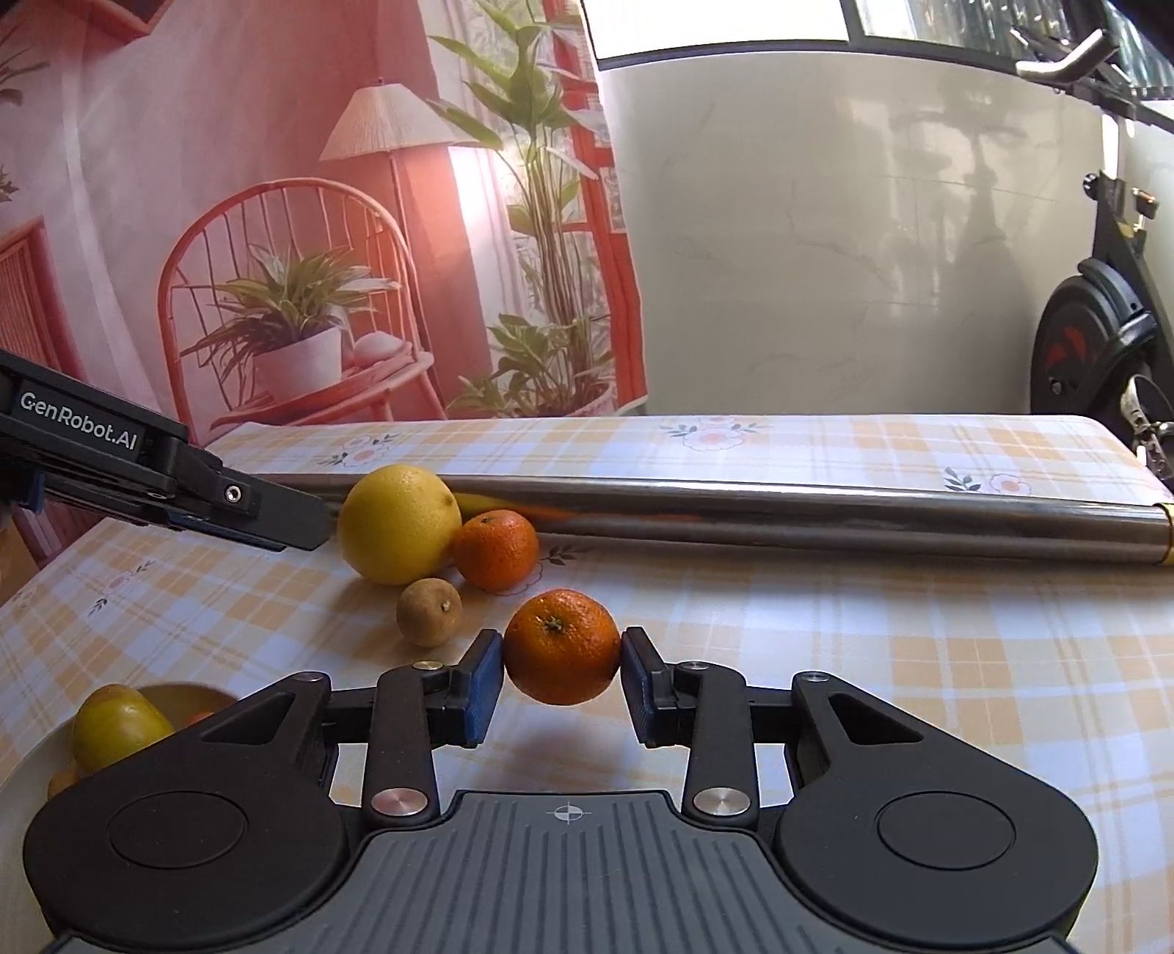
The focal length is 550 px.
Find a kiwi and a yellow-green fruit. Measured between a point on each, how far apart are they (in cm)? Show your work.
Kiwi: at (430, 611), depth ≈ 20.7 cm
Yellow-green fruit: at (118, 727), depth ≈ 13.6 cm
Offset in the image plane ≈ 11.4 cm
Depth offset = 20.7 - 13.6 = 7.1 cm
Distance = sqrt(offset in the image plane^2 + depth offset^2) = sqrt(11.4^2 + 7.1^2) = 13.4 cm
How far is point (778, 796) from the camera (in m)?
0.12
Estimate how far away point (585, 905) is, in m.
0.04
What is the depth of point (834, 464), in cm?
28.6
